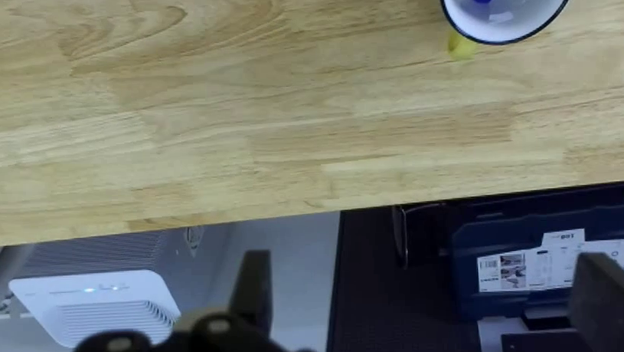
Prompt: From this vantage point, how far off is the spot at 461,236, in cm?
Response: approximately 96.3 centimetres

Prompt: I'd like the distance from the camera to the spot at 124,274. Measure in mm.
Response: approximately 1099 millimetres

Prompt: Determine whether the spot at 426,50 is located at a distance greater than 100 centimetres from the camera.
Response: no

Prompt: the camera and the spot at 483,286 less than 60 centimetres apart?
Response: no

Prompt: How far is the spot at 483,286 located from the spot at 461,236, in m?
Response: approximately 0.143 metres

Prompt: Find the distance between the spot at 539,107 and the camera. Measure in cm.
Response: approximately 57.0 centimetres

